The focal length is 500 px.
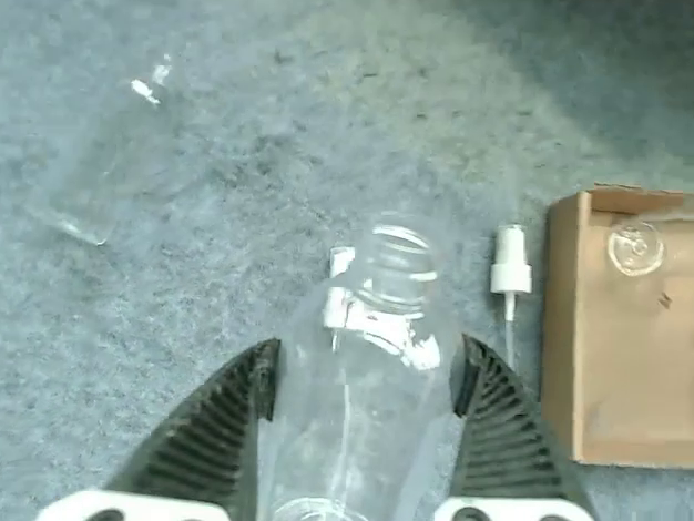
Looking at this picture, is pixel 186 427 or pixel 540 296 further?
pixel 540 296

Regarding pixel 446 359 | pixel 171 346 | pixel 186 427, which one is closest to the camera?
pixel 186 427

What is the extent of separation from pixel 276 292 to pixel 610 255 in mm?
212

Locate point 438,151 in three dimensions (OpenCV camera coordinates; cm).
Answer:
(5.8, -6.9, 31.5)

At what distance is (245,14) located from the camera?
31.0 cm

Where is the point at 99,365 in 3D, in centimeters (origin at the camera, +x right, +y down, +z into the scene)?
(-14.2, 6.0, 29.0)

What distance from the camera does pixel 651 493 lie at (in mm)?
309

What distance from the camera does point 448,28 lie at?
320mm

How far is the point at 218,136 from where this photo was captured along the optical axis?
30.4cm

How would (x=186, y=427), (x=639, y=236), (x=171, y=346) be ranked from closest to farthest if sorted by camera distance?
(x=186, y=427)
(x=171, y=346)
(x=639, y=236)

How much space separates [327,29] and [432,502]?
289mm

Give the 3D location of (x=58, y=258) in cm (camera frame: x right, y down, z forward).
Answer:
(-16.6, -0.1, 29.3)

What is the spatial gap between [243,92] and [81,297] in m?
0.153

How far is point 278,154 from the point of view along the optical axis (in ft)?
1.005

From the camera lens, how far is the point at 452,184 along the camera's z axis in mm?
314

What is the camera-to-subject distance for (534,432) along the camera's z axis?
0.092 metres

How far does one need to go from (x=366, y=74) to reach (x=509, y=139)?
0.328 feet

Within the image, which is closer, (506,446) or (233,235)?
(506,446)

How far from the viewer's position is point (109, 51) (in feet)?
0.992

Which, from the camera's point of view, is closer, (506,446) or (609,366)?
(506,446)

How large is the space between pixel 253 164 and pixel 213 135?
0.096ft

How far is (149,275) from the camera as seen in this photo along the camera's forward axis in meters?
0.296

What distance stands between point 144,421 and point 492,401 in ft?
0.806
